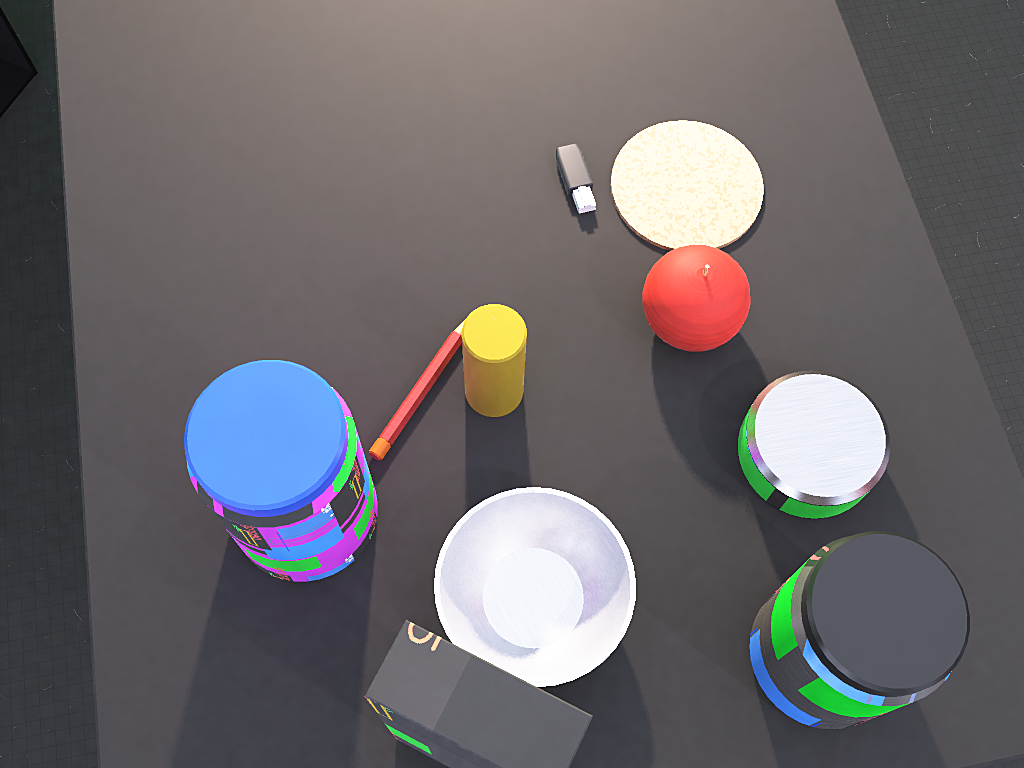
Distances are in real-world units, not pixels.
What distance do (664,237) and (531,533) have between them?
22.3 centimetres

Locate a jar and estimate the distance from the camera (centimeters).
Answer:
[282, 469], 55.1 centimeters

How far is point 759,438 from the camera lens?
0.673 metres

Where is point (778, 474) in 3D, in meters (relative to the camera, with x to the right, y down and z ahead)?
(0.154, 0.052, 0.664)

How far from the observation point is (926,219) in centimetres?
151.1

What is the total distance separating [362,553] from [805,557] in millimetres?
263

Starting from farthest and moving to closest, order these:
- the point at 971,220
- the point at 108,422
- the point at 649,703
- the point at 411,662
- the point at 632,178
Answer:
the point at 971,220, the point at 632,178, the point at 108,422, the point at 649,703, the point at 411,662

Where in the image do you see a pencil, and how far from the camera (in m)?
(417, 394), 0.708 m

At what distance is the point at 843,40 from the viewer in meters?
0.831

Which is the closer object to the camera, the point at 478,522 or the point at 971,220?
the point at 478,522

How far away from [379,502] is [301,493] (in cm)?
14.7

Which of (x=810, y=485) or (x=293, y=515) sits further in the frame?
(x=810, y=485)

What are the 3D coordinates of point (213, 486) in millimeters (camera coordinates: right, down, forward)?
(-142, 49, 547)

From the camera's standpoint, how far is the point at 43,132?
154.3cm

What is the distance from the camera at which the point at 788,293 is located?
0.750 metres

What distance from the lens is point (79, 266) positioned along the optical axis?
2.459 feet

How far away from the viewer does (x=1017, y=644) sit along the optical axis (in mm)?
663

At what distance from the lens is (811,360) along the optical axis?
73.1cm

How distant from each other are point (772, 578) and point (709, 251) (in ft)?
0.653
